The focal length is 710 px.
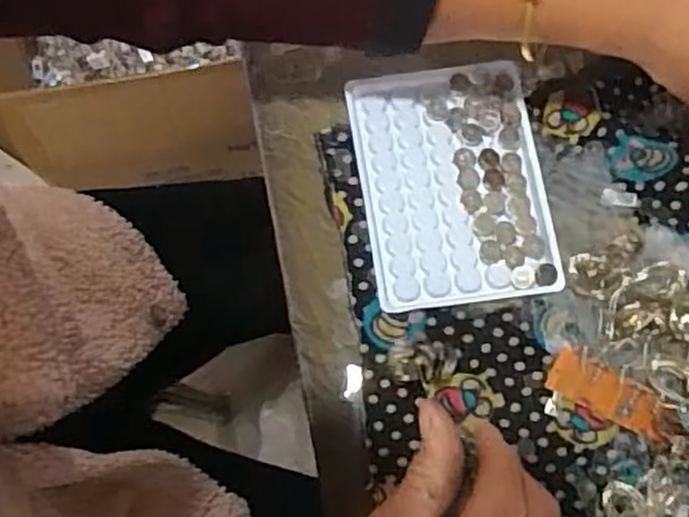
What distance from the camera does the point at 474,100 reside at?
1.255 feet

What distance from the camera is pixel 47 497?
39.9 centimetres

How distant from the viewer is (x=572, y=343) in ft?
1.174

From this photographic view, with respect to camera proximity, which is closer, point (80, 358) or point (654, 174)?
point (654, 174)

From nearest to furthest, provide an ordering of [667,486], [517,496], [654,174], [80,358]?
[517,496] → [667,486] → [654,174] → [80,358]

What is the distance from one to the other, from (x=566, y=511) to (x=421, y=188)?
0.174 meters

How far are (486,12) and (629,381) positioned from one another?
185 mm

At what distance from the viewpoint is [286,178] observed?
0.385 meters

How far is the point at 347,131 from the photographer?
0.386 metres

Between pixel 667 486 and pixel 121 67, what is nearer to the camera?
pixel 667 486

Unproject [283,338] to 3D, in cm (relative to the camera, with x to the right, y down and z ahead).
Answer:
(-8.6, 11.4, 101.2)

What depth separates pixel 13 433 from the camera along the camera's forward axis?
0.385m

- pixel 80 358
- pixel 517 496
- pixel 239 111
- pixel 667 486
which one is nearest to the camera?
pixel 517 496

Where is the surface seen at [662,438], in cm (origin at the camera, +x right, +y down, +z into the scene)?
(15.0, 8.5, 33.7)

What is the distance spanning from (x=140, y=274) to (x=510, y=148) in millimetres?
282

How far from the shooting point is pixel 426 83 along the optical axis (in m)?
0.388

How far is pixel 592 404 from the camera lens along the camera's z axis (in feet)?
1.134

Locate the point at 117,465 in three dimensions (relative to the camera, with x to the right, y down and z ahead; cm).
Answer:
(-13.4, 12.2, 42.2)

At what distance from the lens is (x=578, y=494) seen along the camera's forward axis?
1.110 feet

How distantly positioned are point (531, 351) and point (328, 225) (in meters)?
0.121

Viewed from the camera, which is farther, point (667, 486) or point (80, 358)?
point (80, 358)

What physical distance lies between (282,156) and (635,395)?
0.216 metres

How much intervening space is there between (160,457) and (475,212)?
0.256 m
